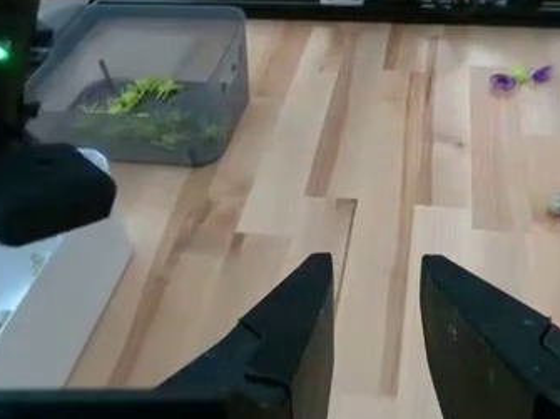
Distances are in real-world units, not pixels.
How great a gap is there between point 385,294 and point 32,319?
21.0 centimetres

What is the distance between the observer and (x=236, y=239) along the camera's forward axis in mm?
411

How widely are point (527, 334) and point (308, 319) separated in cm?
2.9

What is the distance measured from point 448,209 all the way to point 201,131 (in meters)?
0.211

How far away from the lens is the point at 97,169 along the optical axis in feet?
0.880

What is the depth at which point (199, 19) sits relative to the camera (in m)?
0.522

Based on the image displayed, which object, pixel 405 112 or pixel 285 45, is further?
pixel 285 45

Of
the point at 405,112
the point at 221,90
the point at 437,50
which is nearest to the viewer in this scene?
the point at 221,90

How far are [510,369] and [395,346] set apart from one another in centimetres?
28.2

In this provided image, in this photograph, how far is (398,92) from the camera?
508 mm

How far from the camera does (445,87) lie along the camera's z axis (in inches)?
19.88

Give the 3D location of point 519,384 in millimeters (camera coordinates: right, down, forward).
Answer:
(28, 20, 62)

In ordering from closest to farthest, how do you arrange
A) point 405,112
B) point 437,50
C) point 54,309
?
1. point 54,309
2. point 405,112
3. point 437,50

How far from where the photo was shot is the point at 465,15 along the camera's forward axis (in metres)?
0.572

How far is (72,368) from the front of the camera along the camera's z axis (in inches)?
13.98

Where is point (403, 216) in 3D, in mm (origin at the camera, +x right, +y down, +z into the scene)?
(94, 5, 404)

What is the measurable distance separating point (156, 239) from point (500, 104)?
0.323m

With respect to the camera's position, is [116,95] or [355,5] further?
[355,5]

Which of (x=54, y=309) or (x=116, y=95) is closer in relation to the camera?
(x=54, y=309)

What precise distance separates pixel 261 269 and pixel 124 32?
1.137 ft

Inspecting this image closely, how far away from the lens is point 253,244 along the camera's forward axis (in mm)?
405

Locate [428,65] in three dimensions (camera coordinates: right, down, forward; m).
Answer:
(0.151, -0.146, 0.532)

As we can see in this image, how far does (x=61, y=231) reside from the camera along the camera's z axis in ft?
0.841
